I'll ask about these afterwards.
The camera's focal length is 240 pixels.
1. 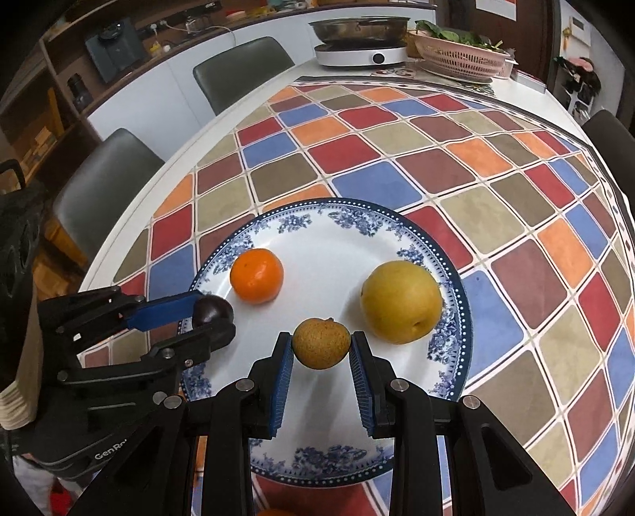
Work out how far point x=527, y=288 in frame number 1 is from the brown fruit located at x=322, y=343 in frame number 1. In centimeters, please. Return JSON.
{"value_cm": 17.4}
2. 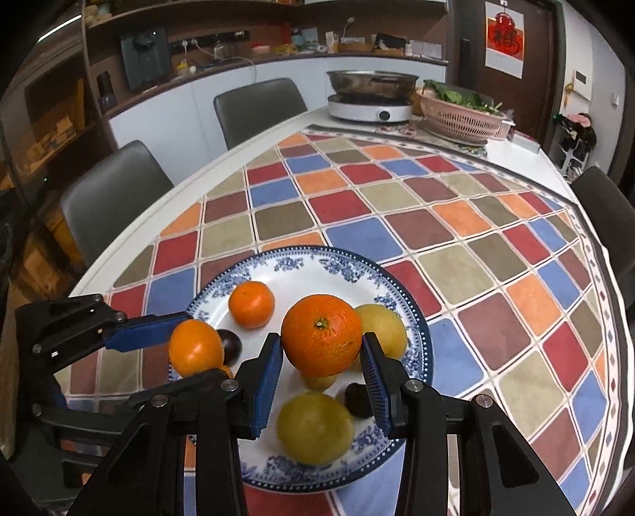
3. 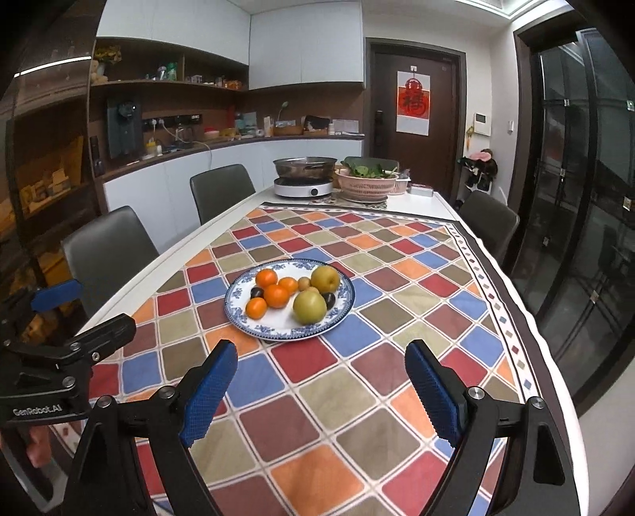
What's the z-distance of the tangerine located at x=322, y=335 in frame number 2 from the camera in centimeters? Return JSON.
{"value_cm": 10.6}
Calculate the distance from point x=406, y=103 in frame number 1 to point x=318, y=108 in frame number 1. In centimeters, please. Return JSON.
{"value_cm": 14.6}
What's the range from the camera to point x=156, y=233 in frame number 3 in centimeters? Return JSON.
{"value_cm": 102.3}
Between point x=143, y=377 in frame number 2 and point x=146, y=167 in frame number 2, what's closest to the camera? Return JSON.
{"value": "point x=143, y=377 in frame number 2"}
